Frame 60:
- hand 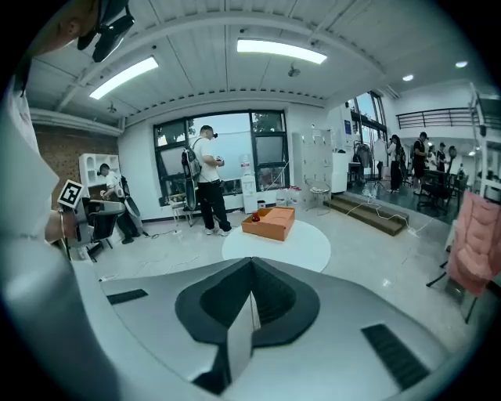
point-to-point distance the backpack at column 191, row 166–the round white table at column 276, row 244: 5.0 feet
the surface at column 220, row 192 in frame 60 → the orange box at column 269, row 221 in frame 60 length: 4.4 feet
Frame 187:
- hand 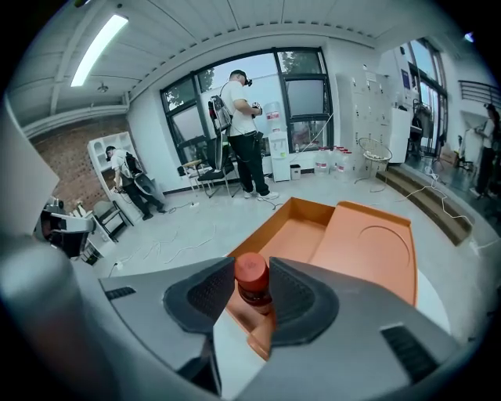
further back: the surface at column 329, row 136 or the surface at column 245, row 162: the surface at column 329, row 136
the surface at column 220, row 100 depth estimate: 3.5 feet
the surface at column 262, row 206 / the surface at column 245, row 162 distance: 2.0 feet
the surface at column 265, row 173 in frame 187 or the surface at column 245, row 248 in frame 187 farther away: the surface at column 265, row 173 in frame 187
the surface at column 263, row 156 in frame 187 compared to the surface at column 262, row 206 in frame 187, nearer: the surface at column 262, row 206 in frame 187
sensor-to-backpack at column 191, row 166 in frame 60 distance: 4.9 feet
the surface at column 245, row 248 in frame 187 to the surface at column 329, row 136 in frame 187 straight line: 9.4 feet
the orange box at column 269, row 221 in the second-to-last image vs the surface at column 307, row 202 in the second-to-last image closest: the orange box at column 269, row 221 in the second-to-last image
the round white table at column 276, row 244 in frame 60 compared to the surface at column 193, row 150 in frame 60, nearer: the round white table at column 276, row 244 in frame 60
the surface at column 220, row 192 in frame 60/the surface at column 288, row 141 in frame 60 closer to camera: the surface at column 220, row 192 in frame 60
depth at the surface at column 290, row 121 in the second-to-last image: 8.9 feet
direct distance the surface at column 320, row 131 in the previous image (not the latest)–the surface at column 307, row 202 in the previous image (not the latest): 5.9 feet
